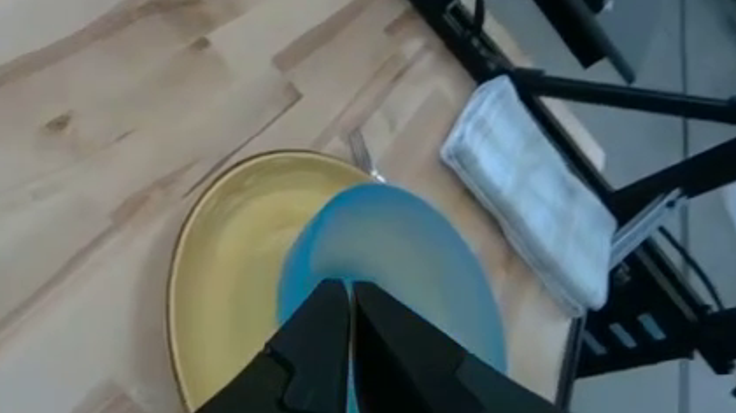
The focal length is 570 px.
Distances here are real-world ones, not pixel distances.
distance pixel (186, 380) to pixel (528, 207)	441 mm
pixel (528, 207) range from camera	649 mm
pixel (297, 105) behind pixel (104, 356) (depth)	200 mm
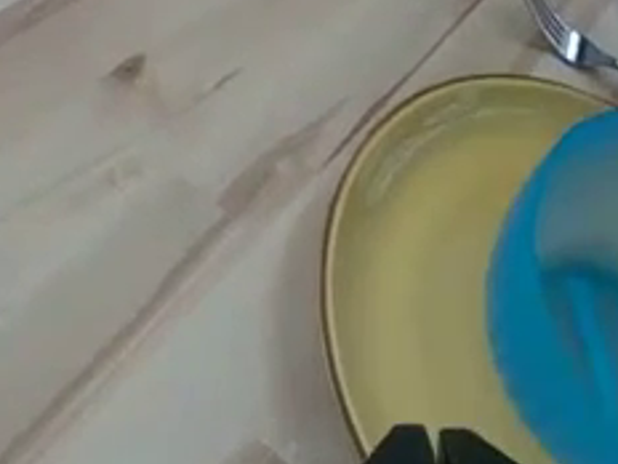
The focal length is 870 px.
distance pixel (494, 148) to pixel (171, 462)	225 mm
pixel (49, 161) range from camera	347 mm
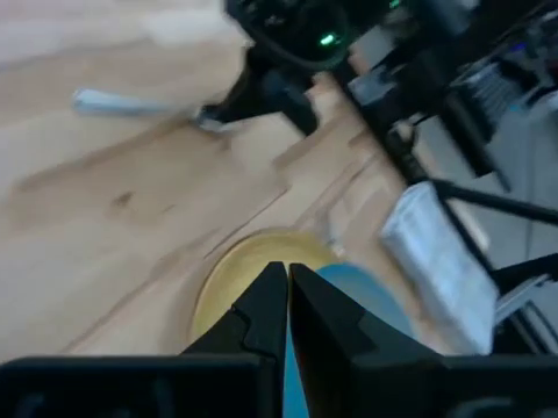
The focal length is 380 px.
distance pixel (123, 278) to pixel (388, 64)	657 mm
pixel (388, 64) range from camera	750 mm
